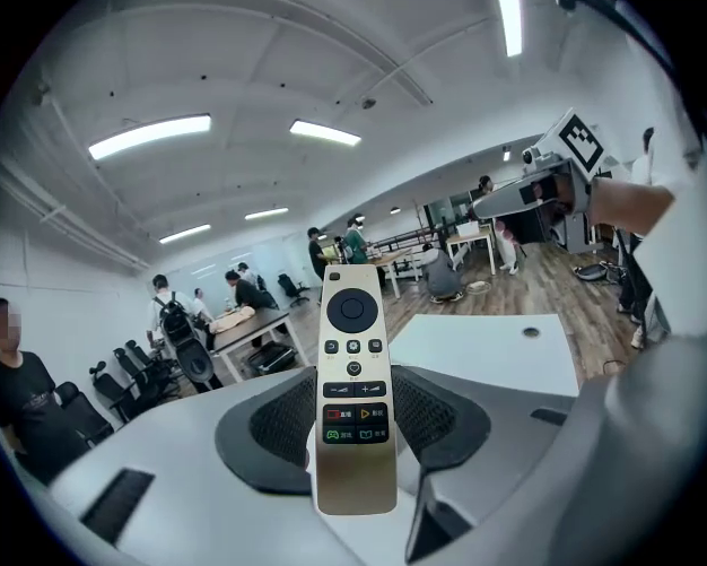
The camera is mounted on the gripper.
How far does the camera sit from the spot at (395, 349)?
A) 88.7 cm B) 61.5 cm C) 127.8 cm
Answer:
B)
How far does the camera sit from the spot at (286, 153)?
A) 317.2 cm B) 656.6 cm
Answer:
A)
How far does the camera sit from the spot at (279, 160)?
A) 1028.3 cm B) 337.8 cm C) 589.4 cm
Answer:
B)
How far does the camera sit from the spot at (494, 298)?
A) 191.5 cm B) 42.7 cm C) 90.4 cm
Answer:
A)
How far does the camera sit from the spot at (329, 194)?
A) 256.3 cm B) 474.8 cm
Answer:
B)
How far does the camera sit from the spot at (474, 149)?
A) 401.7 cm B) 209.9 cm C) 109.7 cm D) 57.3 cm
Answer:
B)
